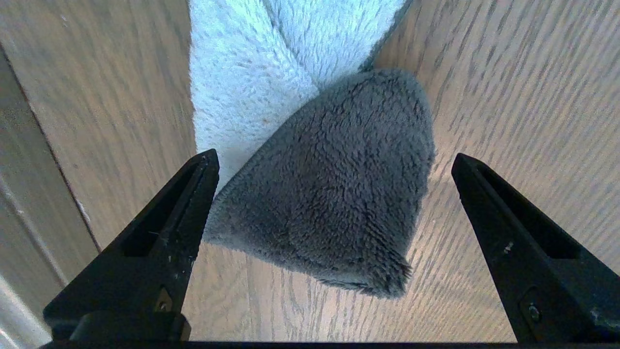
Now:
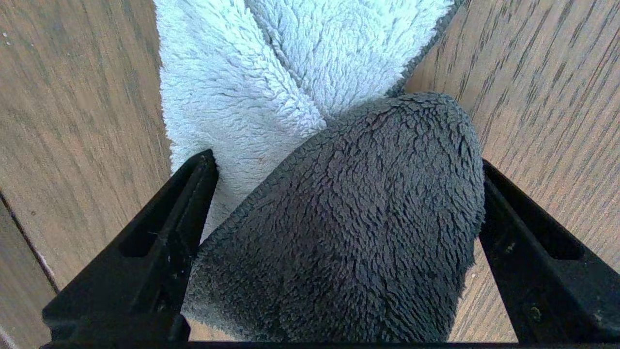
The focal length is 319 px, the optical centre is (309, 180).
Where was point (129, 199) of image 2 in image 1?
[155, 154]
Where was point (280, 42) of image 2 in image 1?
[280, 27]
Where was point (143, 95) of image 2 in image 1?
[170, 67]
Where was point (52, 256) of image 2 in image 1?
[89, 203]
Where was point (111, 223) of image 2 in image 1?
[139, 174]
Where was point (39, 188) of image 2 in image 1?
[82, 144]
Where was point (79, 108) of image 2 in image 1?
[118, 77]
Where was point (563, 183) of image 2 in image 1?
[501, 144]
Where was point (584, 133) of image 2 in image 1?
[514, 102]
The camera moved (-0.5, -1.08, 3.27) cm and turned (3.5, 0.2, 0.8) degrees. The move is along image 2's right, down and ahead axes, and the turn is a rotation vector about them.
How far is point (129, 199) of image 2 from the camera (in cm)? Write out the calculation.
Match in image 1: (155, 154)
Lens distortion: small
Corrected for the turn = (155, 154) rotated by (-3.5, -0.2, -0.8) degrees = (154, 176)
Parallax in x = 154 - 129 = 25 px
Pixels from centre = 154 - 309 = -155 px
Depth = (focal length × move right - pixels from centre × move ahead) / parallax = (319 × (-0.5) - (-155) × 3.27) / 25 = (-159.5 - (-506.85)) / 25 = 347.35 / 25 = 13.9 cm
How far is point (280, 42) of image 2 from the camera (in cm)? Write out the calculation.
Match in image 1: (280, 27)
Lens distortion: small
Corrected for the turn = (280, 27) rotated by (-3.5, -0.2, -0.8) degrees = (278, 51)
Parallax in y = 51 - 42 = 9 px, too small to triangulate
Depth by eye ≈ 9.6 cm
